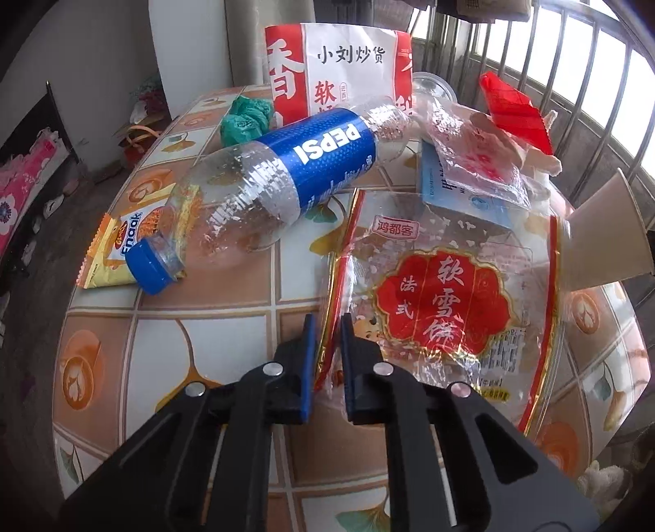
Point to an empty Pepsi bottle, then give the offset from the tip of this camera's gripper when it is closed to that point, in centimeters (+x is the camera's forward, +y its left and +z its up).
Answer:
[287,180], offset (0.0, 2.2, 7.8)

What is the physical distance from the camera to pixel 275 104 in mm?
179

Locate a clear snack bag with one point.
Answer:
[442, 311]

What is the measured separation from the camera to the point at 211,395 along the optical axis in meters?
0.066

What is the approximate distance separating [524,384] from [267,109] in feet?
1.084

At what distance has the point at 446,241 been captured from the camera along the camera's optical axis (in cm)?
14.0

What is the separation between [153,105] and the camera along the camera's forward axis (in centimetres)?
80.1

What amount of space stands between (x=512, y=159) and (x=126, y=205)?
14.76 inches

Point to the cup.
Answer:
(606, 242)

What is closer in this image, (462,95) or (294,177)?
(294,177)

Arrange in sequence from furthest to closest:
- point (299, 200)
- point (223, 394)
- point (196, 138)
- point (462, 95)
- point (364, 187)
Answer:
point (462, 95)
point (196, 138)
point (364, 187)
point (299, 200)
point (223, 394)

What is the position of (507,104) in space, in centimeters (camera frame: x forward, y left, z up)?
(13.4, -14.4, 12.6)

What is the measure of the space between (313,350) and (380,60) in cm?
26.9

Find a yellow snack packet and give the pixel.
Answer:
[119, 250]

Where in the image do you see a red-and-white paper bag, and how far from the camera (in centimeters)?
(344, 70), 18.7 centimeters

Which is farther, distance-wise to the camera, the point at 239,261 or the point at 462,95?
the point at 462,95

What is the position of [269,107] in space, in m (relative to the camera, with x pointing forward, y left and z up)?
(0.243, 0.067, 0.175)

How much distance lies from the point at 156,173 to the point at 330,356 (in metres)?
0.277

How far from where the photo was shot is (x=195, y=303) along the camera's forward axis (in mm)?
138

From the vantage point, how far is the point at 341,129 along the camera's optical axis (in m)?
0.151

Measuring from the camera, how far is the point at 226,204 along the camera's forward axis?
0.386 ft

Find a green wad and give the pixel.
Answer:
(246, 119)

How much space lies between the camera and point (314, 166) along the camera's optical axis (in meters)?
0.140
